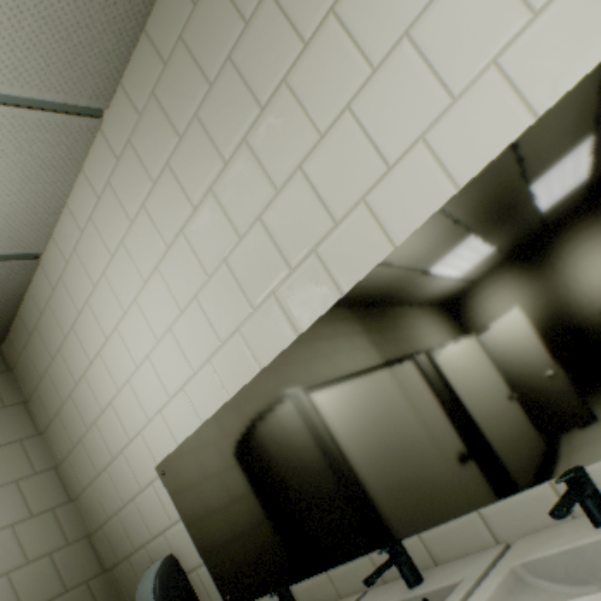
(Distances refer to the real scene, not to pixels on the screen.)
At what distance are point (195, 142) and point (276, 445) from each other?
123 cm

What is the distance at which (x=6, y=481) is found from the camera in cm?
322

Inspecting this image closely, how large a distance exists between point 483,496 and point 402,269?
29.0 inches

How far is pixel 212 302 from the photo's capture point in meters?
2.30

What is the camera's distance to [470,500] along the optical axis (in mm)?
1647

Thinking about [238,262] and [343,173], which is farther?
[238,262]

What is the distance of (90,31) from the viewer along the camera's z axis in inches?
88.4

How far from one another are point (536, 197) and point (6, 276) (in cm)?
283

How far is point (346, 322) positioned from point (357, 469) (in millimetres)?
529

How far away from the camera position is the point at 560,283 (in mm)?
1444

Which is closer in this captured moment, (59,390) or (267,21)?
(267,21)

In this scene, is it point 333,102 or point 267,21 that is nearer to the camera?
point 333,102

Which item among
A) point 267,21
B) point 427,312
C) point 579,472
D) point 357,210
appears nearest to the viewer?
point 579,472

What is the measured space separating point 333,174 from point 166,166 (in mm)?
863

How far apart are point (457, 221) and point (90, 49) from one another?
1.62m

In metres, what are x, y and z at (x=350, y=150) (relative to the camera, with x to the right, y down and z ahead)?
(0.15, -0.45, 1.81)

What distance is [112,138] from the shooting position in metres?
2.60

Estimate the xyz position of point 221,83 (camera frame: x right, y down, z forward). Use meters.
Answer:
(-0.29, -0.76, 2.13)

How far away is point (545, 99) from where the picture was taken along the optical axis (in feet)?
4.73

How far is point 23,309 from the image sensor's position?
345cm

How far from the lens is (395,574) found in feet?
6.08

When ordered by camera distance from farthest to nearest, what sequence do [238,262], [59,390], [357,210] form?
[59,390] → [238,262] → [357,210]

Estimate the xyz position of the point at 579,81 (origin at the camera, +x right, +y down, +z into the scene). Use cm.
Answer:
(65, -49, 139)
